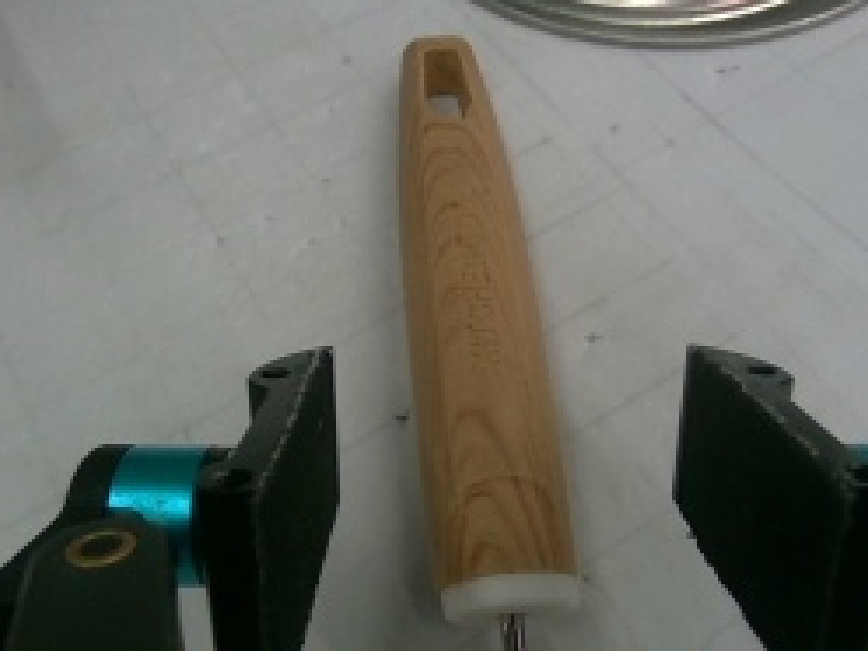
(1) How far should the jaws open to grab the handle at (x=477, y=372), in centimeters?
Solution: 2.1 centimeters.
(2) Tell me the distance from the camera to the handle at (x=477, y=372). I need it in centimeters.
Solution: 12.1 centimeters.
